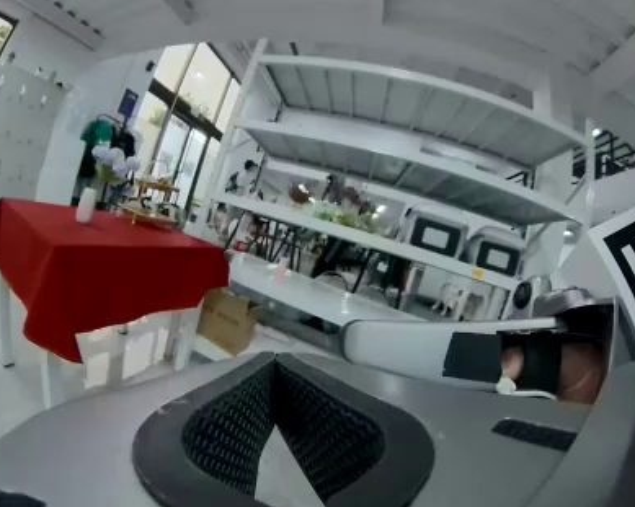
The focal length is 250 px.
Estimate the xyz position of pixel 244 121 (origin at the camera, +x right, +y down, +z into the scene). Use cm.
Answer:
(-36.6, -69.6, 114.2)

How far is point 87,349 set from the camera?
0.947 m

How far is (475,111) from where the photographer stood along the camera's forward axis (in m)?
1.152

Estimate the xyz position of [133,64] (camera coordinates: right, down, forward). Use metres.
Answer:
(-2.828, -3.057, 2.580)

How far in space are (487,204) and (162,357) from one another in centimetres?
212.3

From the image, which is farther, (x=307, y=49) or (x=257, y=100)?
(x=257, y=100)

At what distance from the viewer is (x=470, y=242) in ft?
4.019

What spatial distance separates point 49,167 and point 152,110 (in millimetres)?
2519

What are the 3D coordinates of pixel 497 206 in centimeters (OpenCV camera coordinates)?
(105.9, -25.5, 132.2)

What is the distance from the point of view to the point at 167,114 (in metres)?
3.972

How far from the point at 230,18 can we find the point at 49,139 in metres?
2.549

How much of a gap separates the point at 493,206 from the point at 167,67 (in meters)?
5.582

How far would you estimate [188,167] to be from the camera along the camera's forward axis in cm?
511.5

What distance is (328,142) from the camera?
1.100 metres

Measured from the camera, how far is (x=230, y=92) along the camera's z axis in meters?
5.711

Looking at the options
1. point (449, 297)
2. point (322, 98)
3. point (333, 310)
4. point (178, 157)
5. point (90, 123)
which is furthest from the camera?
point (178, 157)

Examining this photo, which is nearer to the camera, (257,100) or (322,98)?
(322,98)

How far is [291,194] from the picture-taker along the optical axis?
1.625 m

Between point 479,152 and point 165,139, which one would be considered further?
point 165,139

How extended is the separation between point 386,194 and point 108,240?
1.533 metres

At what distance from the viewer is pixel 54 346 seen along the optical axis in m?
0.385

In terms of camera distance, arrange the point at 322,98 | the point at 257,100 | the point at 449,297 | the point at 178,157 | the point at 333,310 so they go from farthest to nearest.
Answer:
the point at 257,100 > the point at 178,157 > the point at 449,297 > the point at 322,98 > the point at 333,310

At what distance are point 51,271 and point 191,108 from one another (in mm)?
5833
